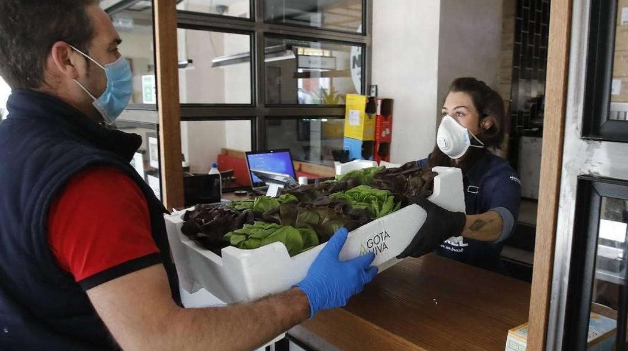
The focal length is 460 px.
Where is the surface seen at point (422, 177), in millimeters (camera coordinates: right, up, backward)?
(325, -6, -1391)

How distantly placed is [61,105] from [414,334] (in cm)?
97

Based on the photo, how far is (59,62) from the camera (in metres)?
1.02

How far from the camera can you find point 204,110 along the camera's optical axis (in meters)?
3.54

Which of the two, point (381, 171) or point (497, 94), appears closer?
point (381, 171)

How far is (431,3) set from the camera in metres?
3.74

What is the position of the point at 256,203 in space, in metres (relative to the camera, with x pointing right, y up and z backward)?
(-0.16, -0.08, -1.26)

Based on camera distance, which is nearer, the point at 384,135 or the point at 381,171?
the point at 381,171

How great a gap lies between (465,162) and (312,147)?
2.88 meters

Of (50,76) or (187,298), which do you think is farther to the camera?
(187,298)

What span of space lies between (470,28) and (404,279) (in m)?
3.15

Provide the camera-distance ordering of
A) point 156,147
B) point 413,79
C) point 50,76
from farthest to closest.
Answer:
point 413,79
point 156,147
point 50,76

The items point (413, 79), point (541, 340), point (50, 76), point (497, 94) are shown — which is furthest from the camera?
point (413, 79)

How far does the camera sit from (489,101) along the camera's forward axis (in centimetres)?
200

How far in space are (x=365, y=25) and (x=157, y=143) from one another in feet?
8.17

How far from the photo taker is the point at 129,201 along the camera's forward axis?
857 mm

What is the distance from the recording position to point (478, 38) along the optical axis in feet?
13.4

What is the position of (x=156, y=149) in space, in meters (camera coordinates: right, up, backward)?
(-0.97, 0.16, -2.80)

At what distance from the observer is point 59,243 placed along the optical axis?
0.83 metres

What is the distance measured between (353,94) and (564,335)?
13.0ft

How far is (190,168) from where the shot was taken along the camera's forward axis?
5.43 meters

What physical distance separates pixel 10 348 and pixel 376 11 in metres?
4.02

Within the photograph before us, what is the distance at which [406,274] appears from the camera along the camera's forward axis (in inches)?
60.7
